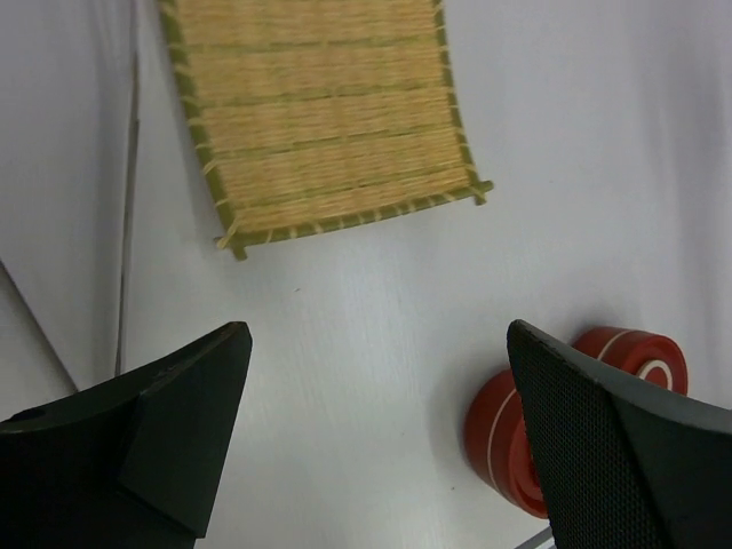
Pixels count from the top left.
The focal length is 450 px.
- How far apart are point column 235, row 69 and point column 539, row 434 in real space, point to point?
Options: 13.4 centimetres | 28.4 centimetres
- 28.4 centimetres
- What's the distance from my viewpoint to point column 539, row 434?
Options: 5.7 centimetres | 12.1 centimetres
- 12.1 centimetres
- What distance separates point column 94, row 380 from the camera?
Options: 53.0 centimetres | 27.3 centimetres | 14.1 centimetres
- 27.3 centimetres
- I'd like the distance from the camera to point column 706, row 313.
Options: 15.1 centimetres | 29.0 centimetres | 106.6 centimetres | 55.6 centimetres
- 55.6 centimetres
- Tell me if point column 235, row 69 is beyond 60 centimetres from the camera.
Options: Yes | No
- No
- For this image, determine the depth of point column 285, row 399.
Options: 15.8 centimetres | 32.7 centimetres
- 32.7 centimetres
